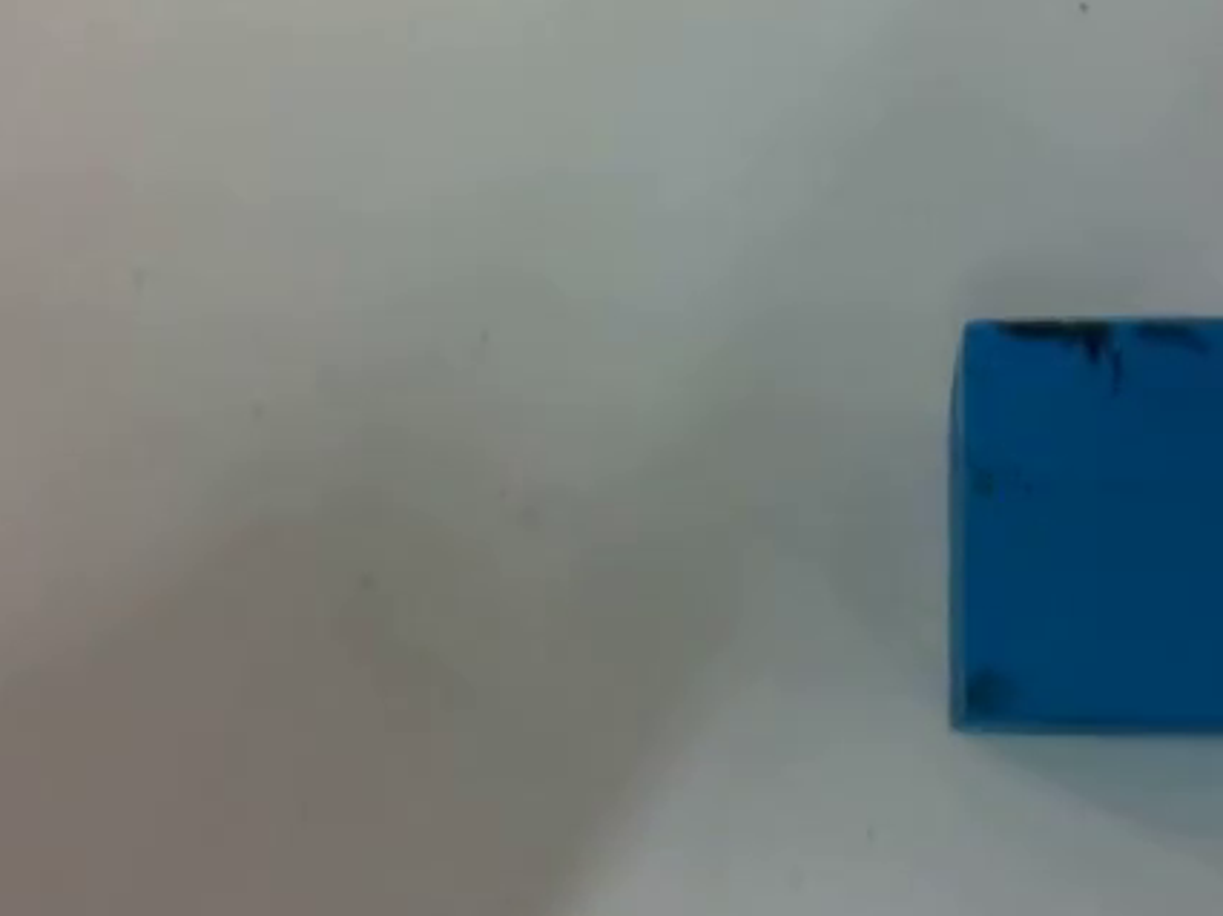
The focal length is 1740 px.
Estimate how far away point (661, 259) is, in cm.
27.2
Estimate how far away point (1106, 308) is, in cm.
26.2
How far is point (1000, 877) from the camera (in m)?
0.25
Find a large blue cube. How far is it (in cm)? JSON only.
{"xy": [1172, 524], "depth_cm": 20.8}
